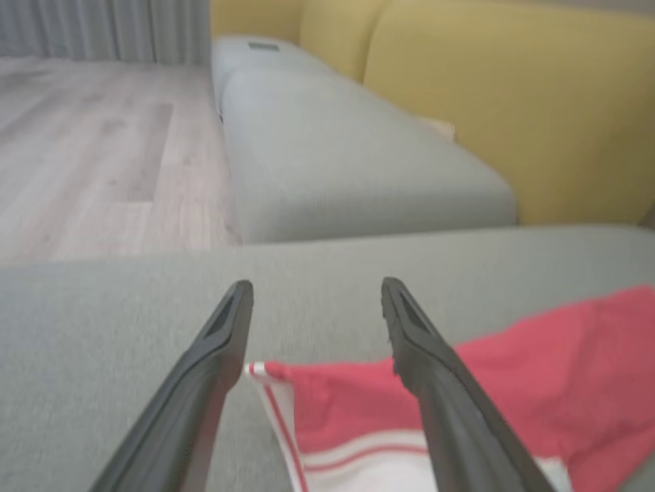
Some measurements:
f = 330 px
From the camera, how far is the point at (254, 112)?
91 cm

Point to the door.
The camera can't see the door from here.

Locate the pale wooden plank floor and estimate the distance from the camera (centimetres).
(49, 151), 132 cm

